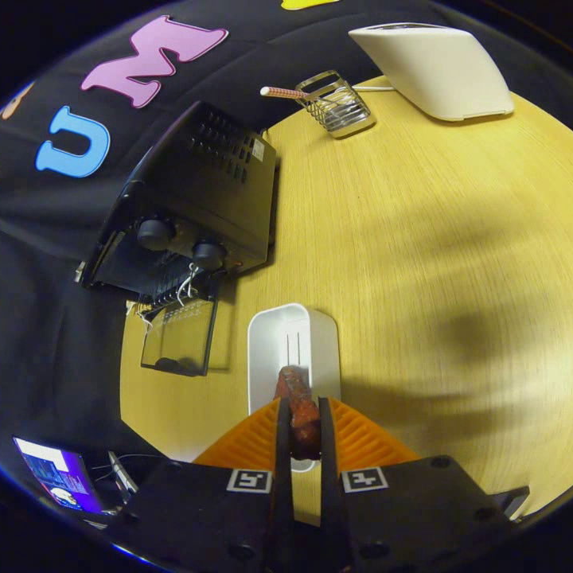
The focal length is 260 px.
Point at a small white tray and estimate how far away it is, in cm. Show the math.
Position in the image: (292, 333)
Edge pixels: (247, 360), (339, 355)
Size in pixels = √((339 - 247)² + (360 - 355)²) = 92 px
Real size ≈ 8.1 cm
Distance from the camera = focal length × real size / size in pixels = 260 × 8.1 / 92 = 22.9 cm
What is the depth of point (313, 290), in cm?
26.0
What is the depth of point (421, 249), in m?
0.20
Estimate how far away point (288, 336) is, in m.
0.24
